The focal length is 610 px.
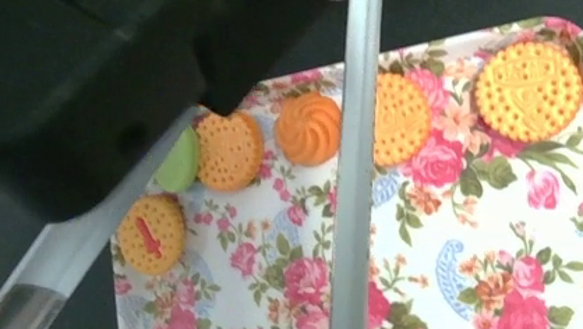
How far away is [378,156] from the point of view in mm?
315

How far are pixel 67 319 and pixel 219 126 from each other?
0.614 ft

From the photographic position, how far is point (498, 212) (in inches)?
11.74

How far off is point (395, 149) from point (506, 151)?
0.055 m

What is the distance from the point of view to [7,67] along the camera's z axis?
46mm

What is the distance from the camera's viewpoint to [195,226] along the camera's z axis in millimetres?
380

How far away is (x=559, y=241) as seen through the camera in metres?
0.285

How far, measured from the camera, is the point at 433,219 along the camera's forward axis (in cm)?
31.3

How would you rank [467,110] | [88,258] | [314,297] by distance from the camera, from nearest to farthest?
[88,258] < [467,110] < [314,297]

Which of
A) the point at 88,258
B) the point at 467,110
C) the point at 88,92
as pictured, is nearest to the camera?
the point at 88,92

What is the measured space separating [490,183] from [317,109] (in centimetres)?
9.9

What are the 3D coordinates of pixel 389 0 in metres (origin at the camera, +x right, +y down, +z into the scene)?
(0.054, -0.090, 0.326)

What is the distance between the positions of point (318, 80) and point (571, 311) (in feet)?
0.558

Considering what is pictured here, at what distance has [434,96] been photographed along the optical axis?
31.3 cm

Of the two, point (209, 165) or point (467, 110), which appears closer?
point (467, 110)

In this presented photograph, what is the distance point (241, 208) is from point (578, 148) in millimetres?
186

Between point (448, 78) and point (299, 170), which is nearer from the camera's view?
point (448, 78)

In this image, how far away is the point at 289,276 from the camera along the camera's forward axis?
13.74 inches

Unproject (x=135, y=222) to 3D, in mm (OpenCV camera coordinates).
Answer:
(-97, 36, 383)

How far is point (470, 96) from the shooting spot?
0.999ft

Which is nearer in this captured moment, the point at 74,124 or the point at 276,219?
the point at 74,124

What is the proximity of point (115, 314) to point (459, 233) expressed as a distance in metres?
0.237

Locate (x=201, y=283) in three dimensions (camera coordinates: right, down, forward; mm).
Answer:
(-55, 72, 378)
